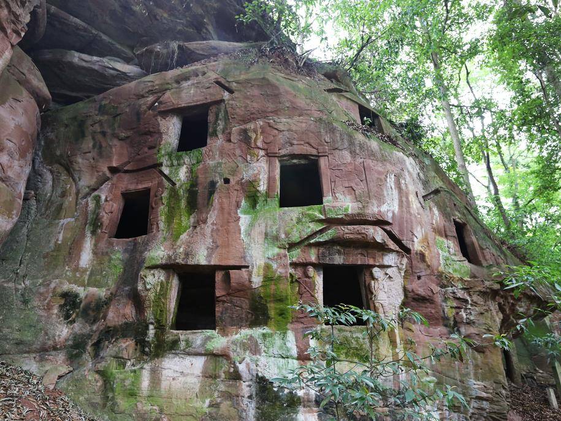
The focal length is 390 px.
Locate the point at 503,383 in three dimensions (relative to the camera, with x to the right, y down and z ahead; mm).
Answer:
(4444, 3448, 7758)

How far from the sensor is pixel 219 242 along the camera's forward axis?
796 cm

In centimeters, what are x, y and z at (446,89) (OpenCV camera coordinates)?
(659, -482, 1552)

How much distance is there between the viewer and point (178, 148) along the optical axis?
38.6 ft

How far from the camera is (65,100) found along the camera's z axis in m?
12.2

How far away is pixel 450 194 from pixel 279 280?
18.4ft

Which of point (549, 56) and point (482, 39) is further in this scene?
point (482, 39)

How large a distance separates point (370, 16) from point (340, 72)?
2.41 meters

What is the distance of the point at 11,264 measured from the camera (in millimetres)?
8536

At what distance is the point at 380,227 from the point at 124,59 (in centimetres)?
989

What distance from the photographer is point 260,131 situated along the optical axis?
9110mm

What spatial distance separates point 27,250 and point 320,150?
6975 mm

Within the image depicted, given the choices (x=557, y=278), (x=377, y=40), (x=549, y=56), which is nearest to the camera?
(x=557, y=278)

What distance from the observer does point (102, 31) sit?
12.3 meters

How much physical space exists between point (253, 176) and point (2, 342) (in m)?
5.88

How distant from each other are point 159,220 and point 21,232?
11.1 ft

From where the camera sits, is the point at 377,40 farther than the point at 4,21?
Yes

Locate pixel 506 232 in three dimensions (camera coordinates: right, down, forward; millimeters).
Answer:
(8510, 843, 14696)

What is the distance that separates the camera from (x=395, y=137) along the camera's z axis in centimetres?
1079

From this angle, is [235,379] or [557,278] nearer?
[557,278]

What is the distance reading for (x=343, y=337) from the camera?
7.15 m

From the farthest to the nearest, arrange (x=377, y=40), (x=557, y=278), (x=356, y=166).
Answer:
(x=377, y=40), (x=356, y=166), (x=557, y=278)

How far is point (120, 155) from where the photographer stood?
9.81m
